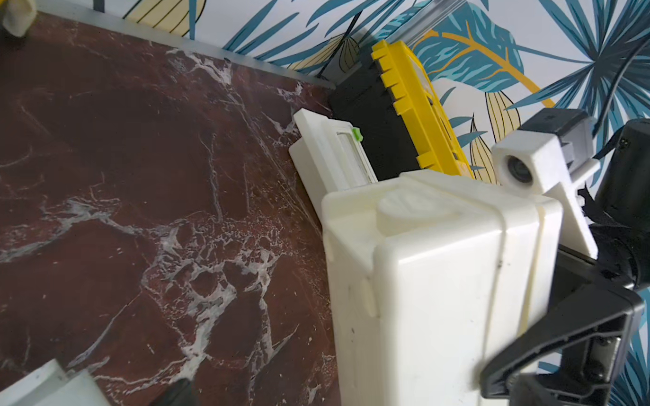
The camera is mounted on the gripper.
Query: How far does the camera sit from the point at (138,198)?
Result: 28.5 centimetres
Query: Work out how far the point at (219,298) is from the point at (238,76).
Result: 30.0 centimetres
Query: Let me know the depth of the point at (529,208).
Result: 13.3 centimetres
Query: Depth comparison between the point at (219,298) and the point at (396,152): which is farther?
Result: the point at (396,152)
Query: Depth to the point at (12,269), please.
Result: 20.9 centimetres
Query: Which is the far one, the point at (166,140) or the point at (238,76)?
Result: the point at (238,76)
Query: Checking: how far is the point at (12,269) from the point at (166,140)?
Result: 15.9 centimetres
